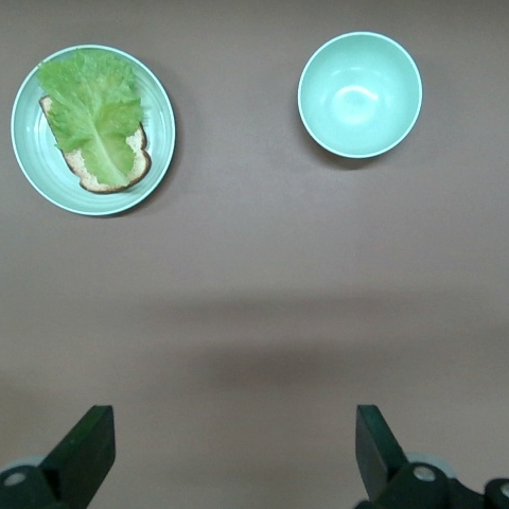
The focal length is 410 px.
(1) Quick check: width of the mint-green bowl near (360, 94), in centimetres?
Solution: 13.6 cm.
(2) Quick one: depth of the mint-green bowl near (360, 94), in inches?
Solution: 19.0 in.
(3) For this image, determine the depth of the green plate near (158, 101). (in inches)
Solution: 19.4 in.
